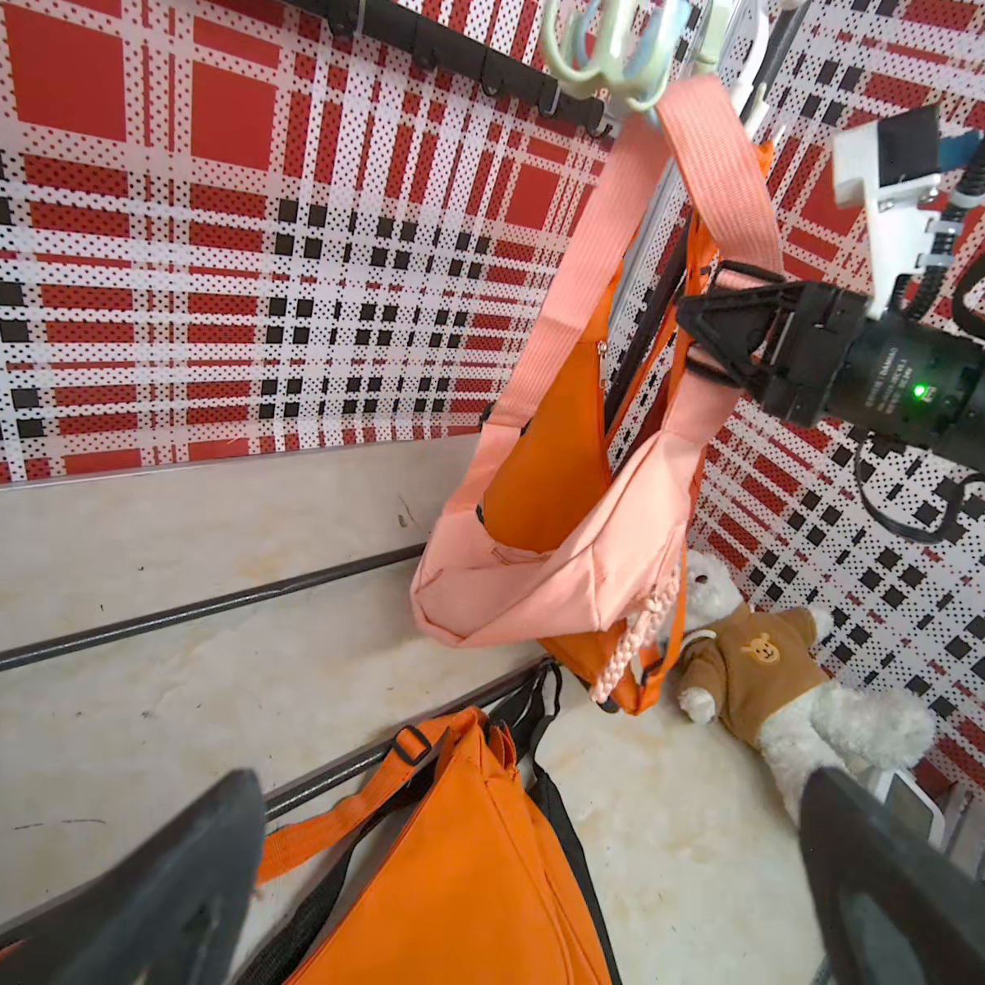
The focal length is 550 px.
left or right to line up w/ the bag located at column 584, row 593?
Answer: right
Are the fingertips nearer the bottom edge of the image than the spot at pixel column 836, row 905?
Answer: no
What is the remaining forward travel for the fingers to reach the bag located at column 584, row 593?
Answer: 219 mm
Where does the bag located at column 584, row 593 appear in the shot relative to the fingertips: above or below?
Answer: above
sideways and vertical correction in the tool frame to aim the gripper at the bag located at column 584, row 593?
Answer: right 34 mm; down 124 mm
